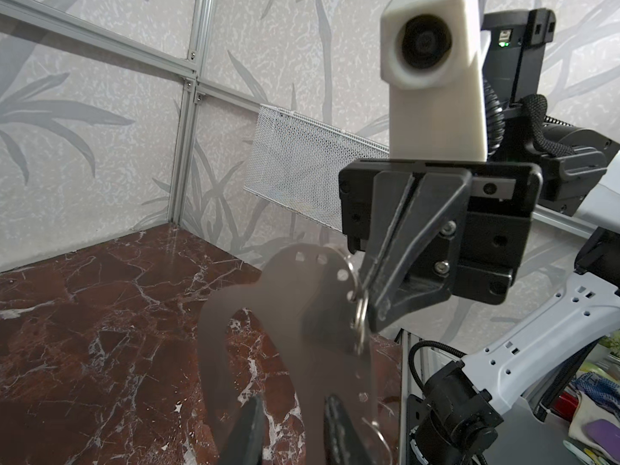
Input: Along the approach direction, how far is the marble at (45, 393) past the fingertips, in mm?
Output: 185 mm
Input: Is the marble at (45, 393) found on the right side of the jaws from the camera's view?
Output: no
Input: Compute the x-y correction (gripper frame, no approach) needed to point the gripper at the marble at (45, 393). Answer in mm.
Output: 308 mm left and 224 mm down
